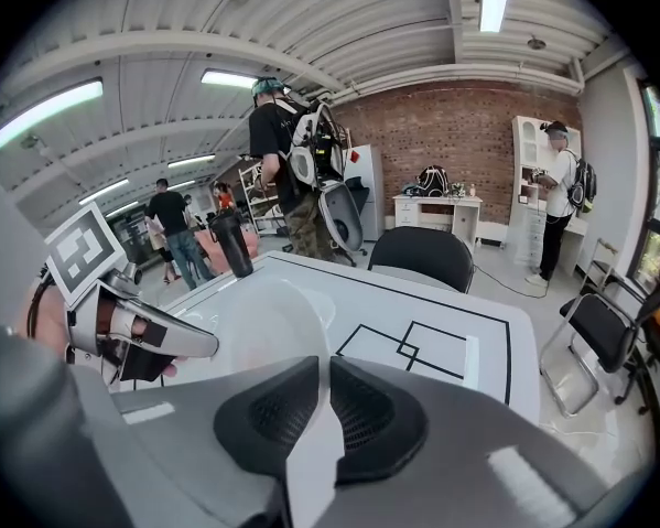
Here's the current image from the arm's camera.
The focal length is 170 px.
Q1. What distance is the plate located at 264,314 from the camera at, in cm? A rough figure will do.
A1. Estimated at 14 centimeters.

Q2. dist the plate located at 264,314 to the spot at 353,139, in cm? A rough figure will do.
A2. Around 343 centimeters.

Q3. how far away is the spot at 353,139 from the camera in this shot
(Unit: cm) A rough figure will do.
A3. The camera is 264 centimeters from the spot at 353,139.

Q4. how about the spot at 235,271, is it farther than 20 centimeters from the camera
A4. Yes

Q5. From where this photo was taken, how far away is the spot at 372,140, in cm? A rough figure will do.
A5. Maybe 248 centimeters.

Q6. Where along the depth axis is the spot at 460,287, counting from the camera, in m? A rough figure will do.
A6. Approximately 0.51 meters.

